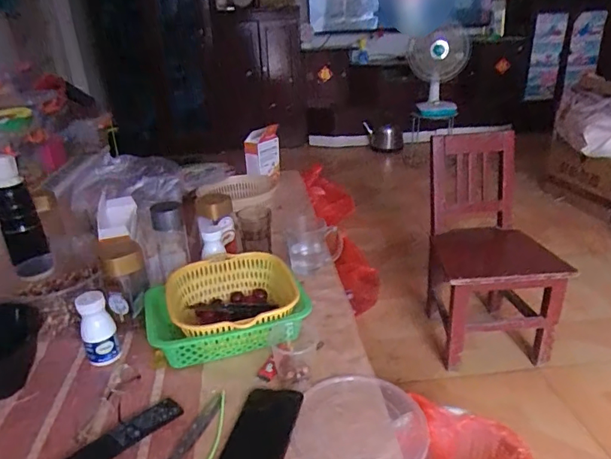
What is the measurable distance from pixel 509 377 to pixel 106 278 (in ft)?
3.357

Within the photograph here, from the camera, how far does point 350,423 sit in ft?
1.936

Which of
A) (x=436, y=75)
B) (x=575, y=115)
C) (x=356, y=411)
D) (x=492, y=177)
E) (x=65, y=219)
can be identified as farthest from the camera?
(x=436, y=75)

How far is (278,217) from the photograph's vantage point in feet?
4.125

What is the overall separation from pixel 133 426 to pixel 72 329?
11.46 inches

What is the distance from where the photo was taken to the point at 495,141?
4.315ft

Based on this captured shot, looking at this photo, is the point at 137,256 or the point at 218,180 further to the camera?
the point at 218,180

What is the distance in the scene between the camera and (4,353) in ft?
2.031

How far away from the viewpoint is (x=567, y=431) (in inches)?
41.99

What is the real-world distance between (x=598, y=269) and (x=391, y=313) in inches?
32.61

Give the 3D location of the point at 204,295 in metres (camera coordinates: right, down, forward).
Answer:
(-0.177, 0.114, 0.810)

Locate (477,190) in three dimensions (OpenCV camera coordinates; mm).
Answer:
(497, -112, 1354)

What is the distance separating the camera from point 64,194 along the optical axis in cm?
118.9

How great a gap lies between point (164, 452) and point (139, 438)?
0.117 ft

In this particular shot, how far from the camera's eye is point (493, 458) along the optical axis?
0.818 m

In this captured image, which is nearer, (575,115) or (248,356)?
(248,356)

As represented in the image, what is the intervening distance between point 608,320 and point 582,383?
0.376 metres

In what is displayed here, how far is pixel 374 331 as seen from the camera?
4.819 ft

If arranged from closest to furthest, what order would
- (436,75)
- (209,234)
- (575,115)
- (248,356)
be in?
(248,356) → (209,234) → (575,115) → (436,75)

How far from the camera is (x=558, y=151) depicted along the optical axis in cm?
216.6

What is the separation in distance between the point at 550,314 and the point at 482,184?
398 mm

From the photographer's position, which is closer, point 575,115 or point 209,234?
point 209,234

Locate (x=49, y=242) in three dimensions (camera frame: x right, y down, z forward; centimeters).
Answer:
(-51.7, 2.7, 93.3)
